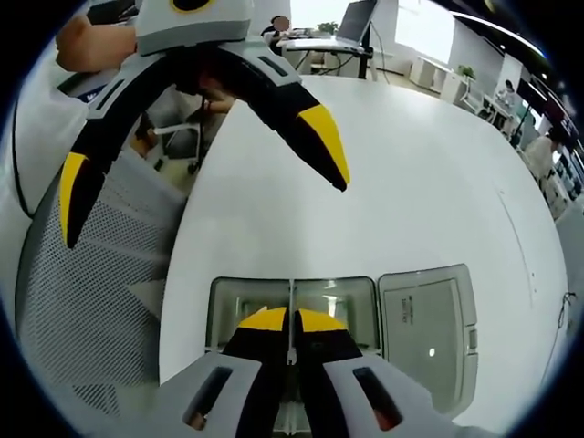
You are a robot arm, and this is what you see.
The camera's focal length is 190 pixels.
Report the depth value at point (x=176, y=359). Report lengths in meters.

Looks like 0.124 meters.

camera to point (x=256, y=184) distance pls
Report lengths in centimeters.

It's 23.0 centimeters away.

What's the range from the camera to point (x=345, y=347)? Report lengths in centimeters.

That's 6.4 centimeters.

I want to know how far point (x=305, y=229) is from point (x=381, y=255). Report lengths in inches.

Estimated: 3.3 inches.

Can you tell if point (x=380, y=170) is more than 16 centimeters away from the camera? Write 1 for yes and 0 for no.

1

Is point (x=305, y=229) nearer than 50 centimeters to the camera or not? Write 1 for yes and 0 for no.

1

